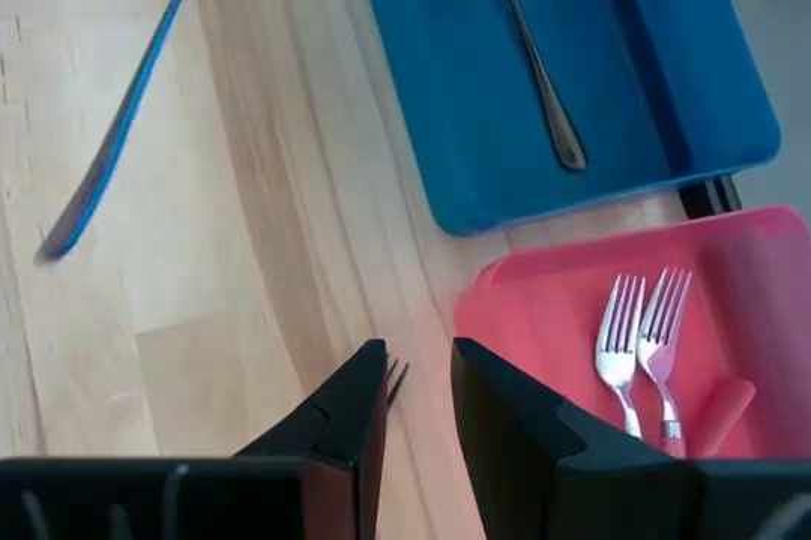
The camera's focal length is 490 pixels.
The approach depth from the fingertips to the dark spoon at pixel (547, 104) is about 22.5 centimetres.
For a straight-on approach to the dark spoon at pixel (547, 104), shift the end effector 9.4 centimetres right and 4.8 centimetres up.
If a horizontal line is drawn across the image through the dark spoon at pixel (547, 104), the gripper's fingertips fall below it.
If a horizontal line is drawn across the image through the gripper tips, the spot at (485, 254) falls above it.
